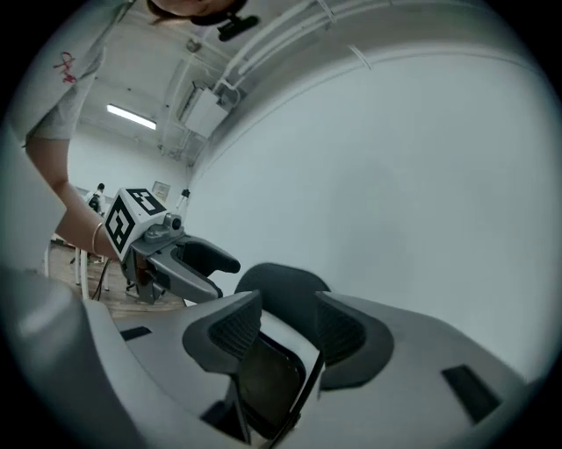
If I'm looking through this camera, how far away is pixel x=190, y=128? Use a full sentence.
The camera sees pixel x=190, y=128 at a depth of 1.49 m.
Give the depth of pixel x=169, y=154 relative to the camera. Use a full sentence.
The image puts pixel x=169, y=154 at a depth of 2.23 m.
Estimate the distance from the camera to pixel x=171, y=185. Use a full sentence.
Seen from the camera, pixel x=171, y=185 lies at a depth of 2.35 m.
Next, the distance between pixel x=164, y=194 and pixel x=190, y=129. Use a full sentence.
Measured in 3D, the distance from pixel x=164, y=194 to pixel x=190, y=129 is 1.57 m.
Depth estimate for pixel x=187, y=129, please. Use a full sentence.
The depth of pixel x=187, y=129 is 1.75 m.
